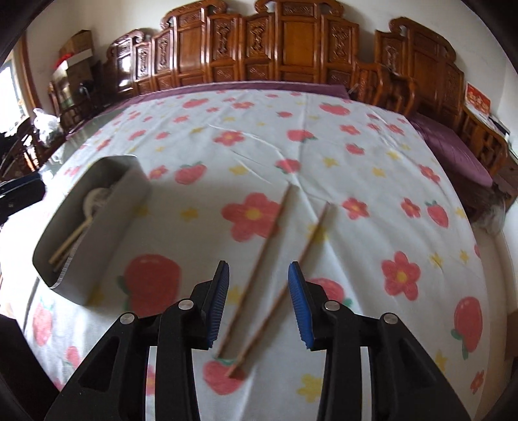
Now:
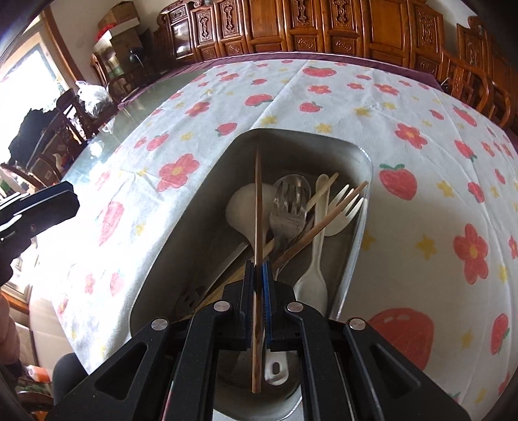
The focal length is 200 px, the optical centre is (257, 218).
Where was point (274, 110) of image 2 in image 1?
[140, 142]
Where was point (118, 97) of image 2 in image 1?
[67, 128]
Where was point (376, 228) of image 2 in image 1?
[154, 206]
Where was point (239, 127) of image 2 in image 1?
hidden
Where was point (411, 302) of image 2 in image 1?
[162, 251]
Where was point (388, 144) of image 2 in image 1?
[199, 149]
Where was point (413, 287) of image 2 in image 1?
[167, 241]
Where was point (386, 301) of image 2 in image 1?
[145, 249]
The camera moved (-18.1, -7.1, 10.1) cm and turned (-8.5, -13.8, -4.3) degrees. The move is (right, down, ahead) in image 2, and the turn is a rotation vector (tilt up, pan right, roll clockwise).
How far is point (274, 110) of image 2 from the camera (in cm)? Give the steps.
In image 1: (140, 142)
Lens distortion: too large to triangulate
Estimated depth ≈ 28.2 cm
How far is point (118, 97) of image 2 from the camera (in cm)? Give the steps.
In image 1: (67, 128)
Lens distortion: too large to triangulate
Estimated depth ≈ 107.0 cm
